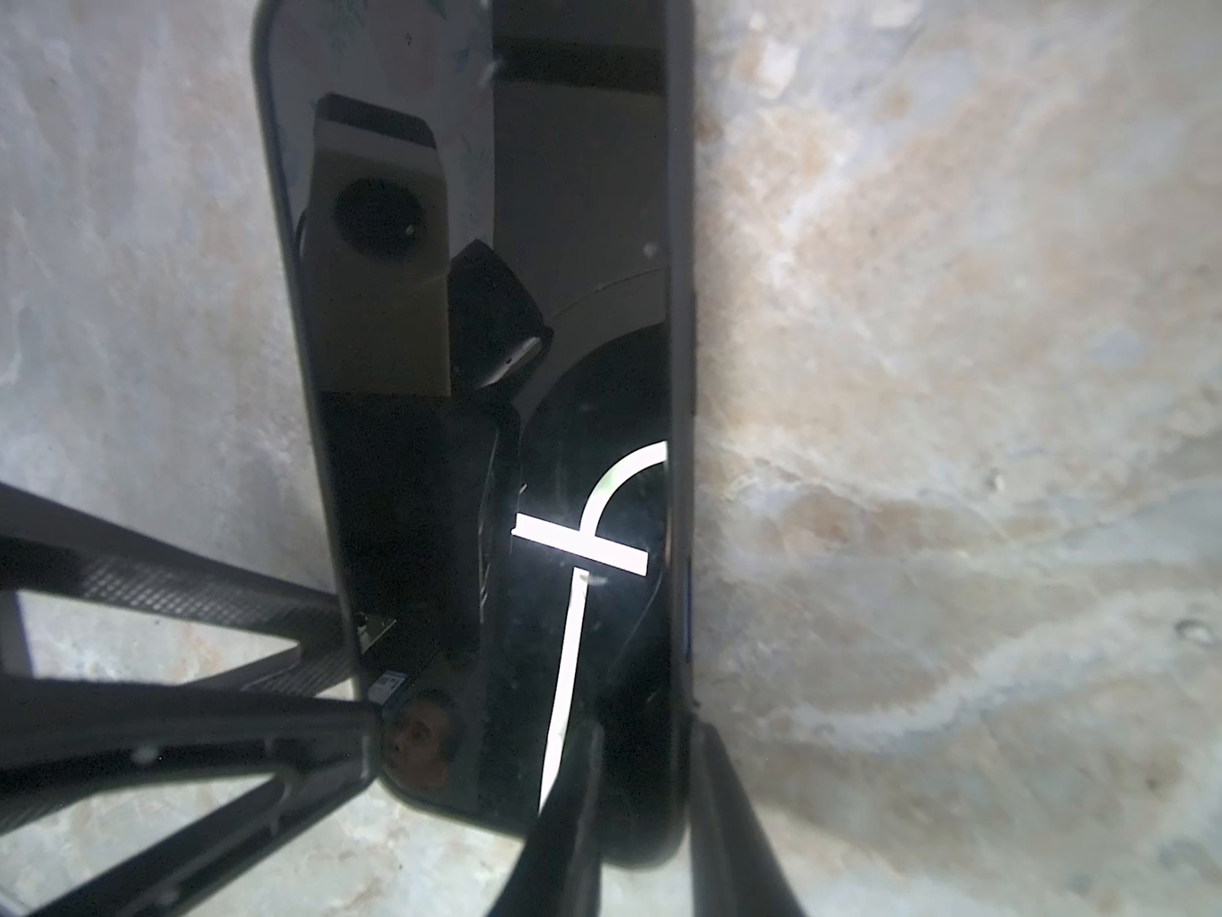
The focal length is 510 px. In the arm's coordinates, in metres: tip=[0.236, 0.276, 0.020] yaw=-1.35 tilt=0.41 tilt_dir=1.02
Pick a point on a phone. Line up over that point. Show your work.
Phone: at (490, 398)
Spot straight below the gripper: (648, 735)
Gap right in the picture ≈ -0.030 m
Gap up in the picture ≈ 0.060 m
Picture right, in the arm's axes = (cos(yaw), sin(yaw)) = (cos(-1.35), sin(-1.35)) = (0.219, -0.976)
Picture up, in the arm's axes = (-sin(yaw), cos(yaw)) = (0.976, 0.219)
Move = gap right × picture right + gap up × picture up = -0.030 × (0.219, -0.976) + 0.060 × (0.976, 0.219) = (0.052, 0.042) m
Goal = tip + move = (0.236, 0.276) + (0.052, 0.042) = (0.288, 0.318) m
Distance to move = √(0.052² + 0.042²) = 0.067 m
Lined up before the move (within 0.02 m)? 0.067 ≥ 0.02, so no
